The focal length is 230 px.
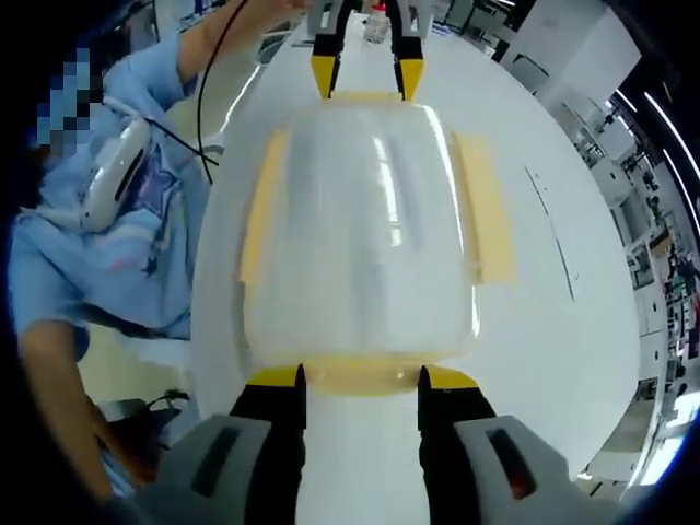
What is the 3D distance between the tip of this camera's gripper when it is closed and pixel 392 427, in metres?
0.120

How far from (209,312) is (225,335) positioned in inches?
1.20

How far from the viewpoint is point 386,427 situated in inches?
7.34

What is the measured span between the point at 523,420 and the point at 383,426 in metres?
0.206

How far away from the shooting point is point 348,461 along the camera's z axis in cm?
16.7

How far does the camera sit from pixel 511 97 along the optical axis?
56.1 centimetres

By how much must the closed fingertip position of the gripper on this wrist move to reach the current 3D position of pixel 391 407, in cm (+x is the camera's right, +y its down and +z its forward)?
(1.6, 8.2, 6.6)

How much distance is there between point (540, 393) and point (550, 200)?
380 millimetres

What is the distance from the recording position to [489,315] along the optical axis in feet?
0.801

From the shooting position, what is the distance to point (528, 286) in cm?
27.1

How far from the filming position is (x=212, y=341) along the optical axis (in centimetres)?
18.5

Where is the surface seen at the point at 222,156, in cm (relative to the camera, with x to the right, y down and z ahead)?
(-20.2, -15.7, 25.8)

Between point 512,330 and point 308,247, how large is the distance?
26.1 centimetres

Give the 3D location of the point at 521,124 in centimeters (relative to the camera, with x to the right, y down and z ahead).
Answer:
(47.3, -42.8, 47.1)

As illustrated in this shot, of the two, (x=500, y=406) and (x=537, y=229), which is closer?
(x=500, y=406)

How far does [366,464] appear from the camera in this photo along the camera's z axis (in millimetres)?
168

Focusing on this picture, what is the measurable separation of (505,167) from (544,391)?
39.5 centimetres

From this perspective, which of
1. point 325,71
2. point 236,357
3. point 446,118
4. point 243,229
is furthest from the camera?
point 446,118

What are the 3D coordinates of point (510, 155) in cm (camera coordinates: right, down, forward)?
(31.0, -23.4, 37.5)

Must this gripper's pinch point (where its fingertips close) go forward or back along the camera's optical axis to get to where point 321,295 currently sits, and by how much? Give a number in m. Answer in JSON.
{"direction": "forward", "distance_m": 0.047}

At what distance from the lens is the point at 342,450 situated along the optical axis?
17.1 cm

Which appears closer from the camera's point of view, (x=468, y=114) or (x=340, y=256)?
(x=340, y=256)

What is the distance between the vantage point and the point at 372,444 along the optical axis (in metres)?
0.178

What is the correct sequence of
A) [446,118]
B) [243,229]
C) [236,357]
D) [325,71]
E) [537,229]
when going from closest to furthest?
1. [325,71]
2. [236,357]
3. [243,229]
4. [537,229]
5. [446,118]

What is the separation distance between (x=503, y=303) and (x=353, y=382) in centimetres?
23.0

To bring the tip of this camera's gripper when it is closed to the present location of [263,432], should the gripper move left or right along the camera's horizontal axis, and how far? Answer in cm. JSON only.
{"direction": "left", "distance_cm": 4.2}

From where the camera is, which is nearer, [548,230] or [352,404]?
[352,404]
